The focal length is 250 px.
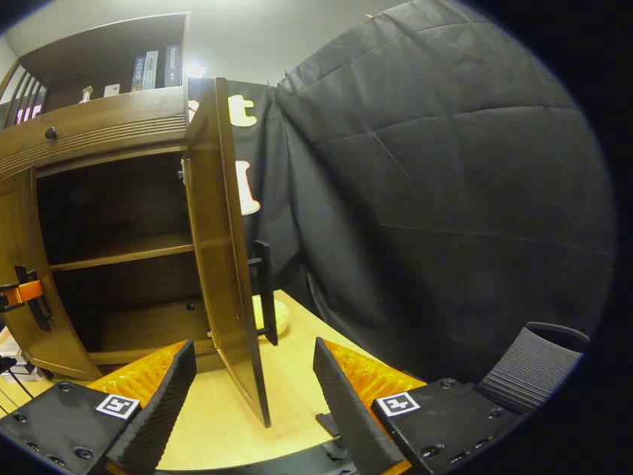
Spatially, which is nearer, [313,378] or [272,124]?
[313,378]

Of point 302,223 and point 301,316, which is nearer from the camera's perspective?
point 301,316

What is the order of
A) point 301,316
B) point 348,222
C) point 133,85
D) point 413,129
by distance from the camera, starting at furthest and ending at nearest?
point 348,222 > point 301,316 > point 413,129 > point 133,85

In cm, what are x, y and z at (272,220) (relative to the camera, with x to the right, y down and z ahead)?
(-22.1, -9.7, 123.0)

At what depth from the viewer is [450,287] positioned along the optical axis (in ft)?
2.090

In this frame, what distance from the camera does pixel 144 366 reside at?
8.1 cm

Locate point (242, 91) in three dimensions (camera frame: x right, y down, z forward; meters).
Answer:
(-0.370, -0.994, 1.159)

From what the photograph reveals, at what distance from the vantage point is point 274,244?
122.6 centimetres

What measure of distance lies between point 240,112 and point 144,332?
127.7cm

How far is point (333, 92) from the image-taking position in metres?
0.856

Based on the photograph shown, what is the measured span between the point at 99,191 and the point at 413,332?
1.169m

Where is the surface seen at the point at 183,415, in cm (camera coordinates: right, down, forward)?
(-24.7, 44.0, 32.9)

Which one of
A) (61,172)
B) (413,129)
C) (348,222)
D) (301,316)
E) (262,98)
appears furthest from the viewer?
(262,98)

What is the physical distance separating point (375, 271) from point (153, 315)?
32.08 inches

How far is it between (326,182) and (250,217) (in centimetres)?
41.5

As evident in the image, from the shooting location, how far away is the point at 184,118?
0.359 meters

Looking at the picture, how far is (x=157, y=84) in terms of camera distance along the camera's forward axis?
0.401 metres

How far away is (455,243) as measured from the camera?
23.83 inches

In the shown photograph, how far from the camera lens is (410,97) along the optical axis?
595 mm

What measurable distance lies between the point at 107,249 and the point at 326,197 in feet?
2.939

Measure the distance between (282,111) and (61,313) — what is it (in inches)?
55.41

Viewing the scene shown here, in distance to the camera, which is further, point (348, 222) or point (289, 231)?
point (289, 231)

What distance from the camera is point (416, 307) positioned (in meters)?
0.766
